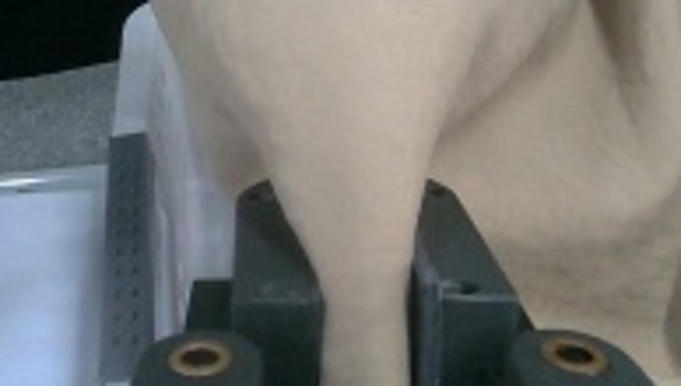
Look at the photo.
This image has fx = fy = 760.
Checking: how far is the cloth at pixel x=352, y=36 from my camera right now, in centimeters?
9.4 centimetres.
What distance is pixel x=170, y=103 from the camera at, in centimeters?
20.7 centimetres.
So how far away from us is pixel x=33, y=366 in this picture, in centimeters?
24.1 centimetres.
